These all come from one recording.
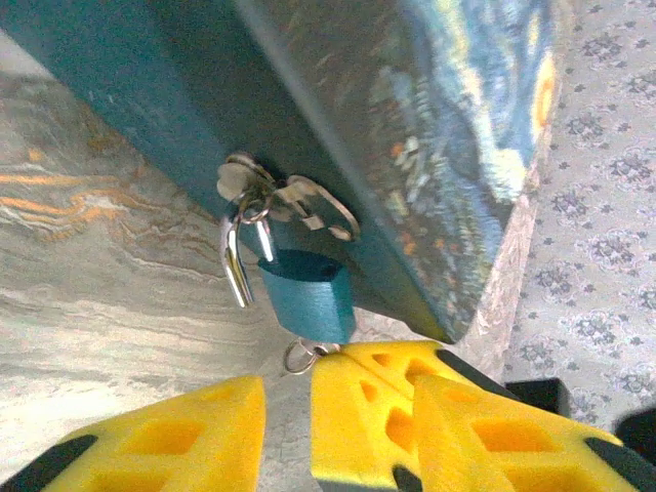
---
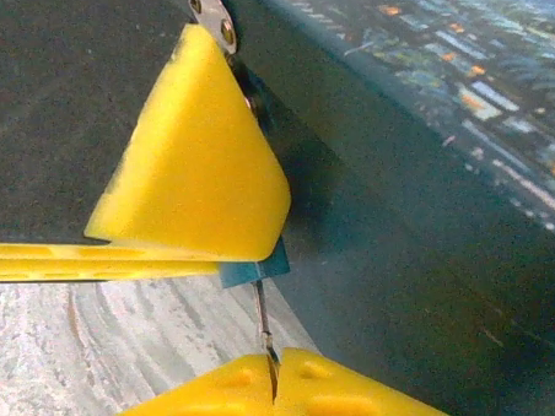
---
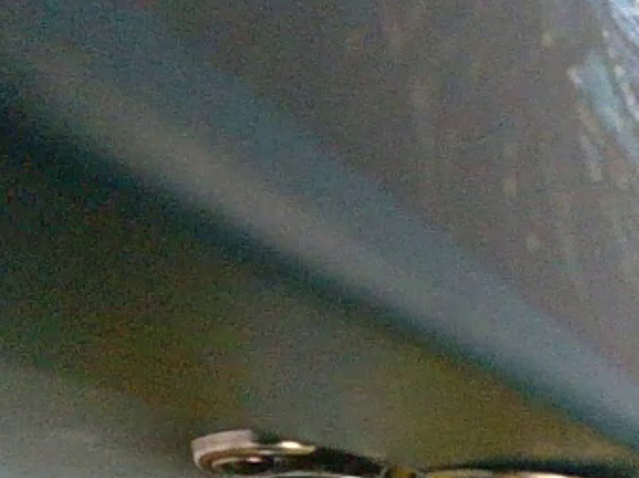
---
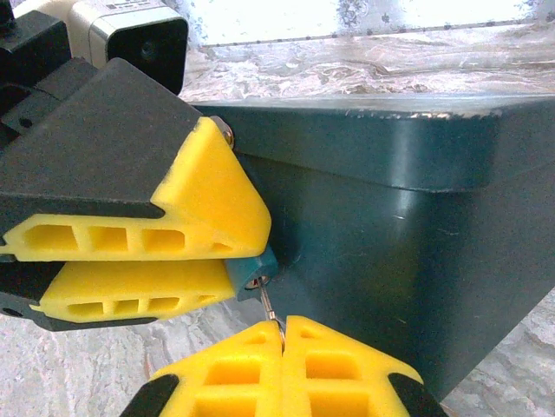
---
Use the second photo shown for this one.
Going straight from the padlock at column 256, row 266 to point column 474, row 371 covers 4.1 centimeters.
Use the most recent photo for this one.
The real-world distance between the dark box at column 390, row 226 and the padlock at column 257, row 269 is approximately 4.3 centimeters.
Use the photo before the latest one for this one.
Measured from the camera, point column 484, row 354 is 4.8 centimeters away.
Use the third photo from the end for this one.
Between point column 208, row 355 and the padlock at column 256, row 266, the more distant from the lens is point column 208, row 355.
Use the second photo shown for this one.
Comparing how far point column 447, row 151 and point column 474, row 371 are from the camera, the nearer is point column 447, row 151.
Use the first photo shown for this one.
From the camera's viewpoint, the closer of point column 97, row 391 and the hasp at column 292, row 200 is the hasp at column 292, row 200.
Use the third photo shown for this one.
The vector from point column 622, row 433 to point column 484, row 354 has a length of 2.2 centimeters.
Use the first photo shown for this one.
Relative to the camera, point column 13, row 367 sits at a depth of 9.9 centimeters.
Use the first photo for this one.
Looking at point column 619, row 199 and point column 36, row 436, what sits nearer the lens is point column 36, row 436.
